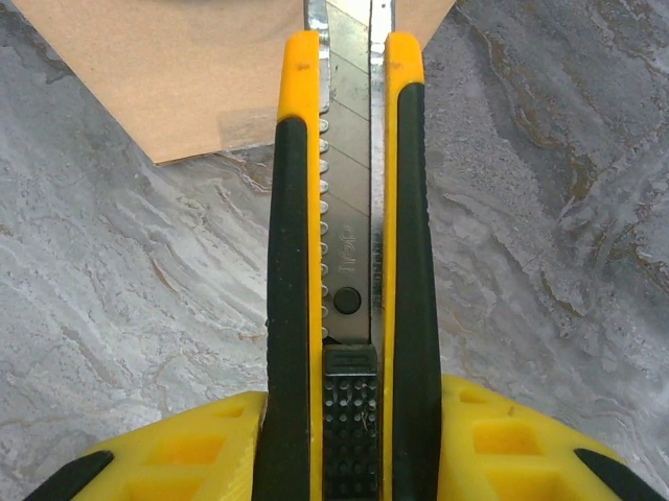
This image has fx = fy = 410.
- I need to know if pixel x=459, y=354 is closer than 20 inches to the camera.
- Yes
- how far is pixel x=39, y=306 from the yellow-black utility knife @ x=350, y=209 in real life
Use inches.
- Approx. 8.5 inches
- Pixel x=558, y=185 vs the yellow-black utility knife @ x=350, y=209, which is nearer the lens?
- The yellow-black utility knife @ x=350, y=209
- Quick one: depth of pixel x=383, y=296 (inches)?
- Approx. 3.3 inches
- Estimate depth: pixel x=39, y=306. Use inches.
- Approx. 8.7 inches
